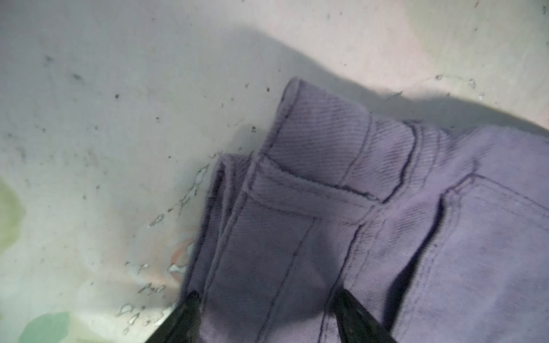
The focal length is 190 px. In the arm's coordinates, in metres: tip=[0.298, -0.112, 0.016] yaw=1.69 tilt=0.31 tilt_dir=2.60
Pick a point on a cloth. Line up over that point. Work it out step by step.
Cloth: pixel (401, 212)
Spot straight below the gripper: (264, 279)
Gap right in the picture ~ 0.061 m
Gap up in the picture ~ 0.038 m
Picture right, in the arm's axes = (cos(yaw), sin(yaw)) = (cos(1.69), sin(1.69)) = (-0.119, 0.993)
Picture up, in the arm's axes = (-sin(yaw), cos(yaw)) = (-0.993, -0.119)
Move = gap right * picture right + gap up * picture up = 0.061 * (-0.119, 0.993) + 0.038 * (-0.993, -0.119) = (-0.045, 0.056) m
New position = tip + move = (0.298, -0.112) + (-0.045, 0.056) = (0.253, -0.056) m
Distance to move = sqrt((-0.045)**2 + 0.056**2) = 0.072 m
Lined up to begin with (within 0.02 m)? 0.072 >= 0.02, so no
